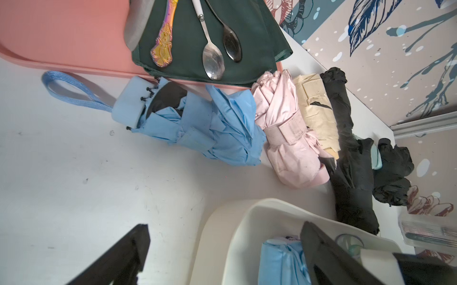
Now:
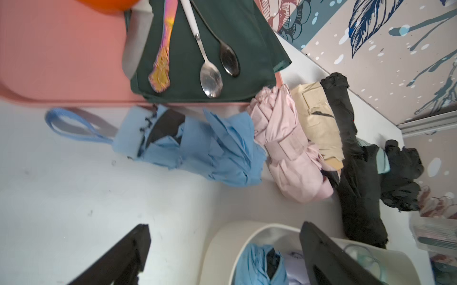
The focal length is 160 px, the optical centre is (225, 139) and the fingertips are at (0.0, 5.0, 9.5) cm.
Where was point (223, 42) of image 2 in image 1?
[226, 25]
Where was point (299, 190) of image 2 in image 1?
[297, 175]
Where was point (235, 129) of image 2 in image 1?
[238, 105]
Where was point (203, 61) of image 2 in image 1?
[206, 42]
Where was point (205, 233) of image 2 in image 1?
[202, 210]
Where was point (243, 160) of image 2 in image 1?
[244, 137]
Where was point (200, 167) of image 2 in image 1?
[201, 141]
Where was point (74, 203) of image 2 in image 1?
[68, 169]
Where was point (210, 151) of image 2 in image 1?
[211, 126]
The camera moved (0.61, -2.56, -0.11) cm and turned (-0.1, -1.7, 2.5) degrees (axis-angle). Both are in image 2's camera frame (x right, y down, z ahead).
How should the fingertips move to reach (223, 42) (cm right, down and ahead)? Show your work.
Same point in image 1: (226, 25)
Lens distortion: small, but non-square pixels can throw off triangulation
Depth by eye ~ 27.0 cm
Right of the camera ~ -0.4 cm
Down from the camera ~ -15.4 cm
From the fingertips = (right, down, depth) - fingertips = (-0.4, -15.4, 27.0) - (0.0, 5.0, 9.5) = (-0.4, -20.4, 17.5) cm
Would the fingertips close on that exact spot? no
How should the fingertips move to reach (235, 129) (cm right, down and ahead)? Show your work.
Same point in image 1: (238, 105)
Lens distortion: small
Corrected for the turn = (238, 105) rotated by (0.1, 1.7, -2.5) degrees = (241, 104)
Parallax in y = 104 - 129 = -25 px
Pixels from centre = 104 - 139 = -35 px
Depth = (focal length * move down - pixels from centre * move ahead) / parallax = (160 * (-2.56) - (-35) * (-0.11)) / (-25) = (-409.6 - 3.85) / (-25) = -413.45 / (-25) = 16.5 cm
Right of the camera = (x - centre x) * depth / focal length = (235 - 225) * 16.5 / 160 = 1.0 cm
Down from the camera = (y - centre y) * depth / focal length = (129 - 139) * 16.5 / 160 = -1.0 cm
From the fingertips = (right, down, depth) - fingertips = (1.0, -1.0, 16.5) - (0.0, 5.0, 9.5) = (1.0, -6.0, 7.0) cm
Would the fingertips close on that exact spot? no
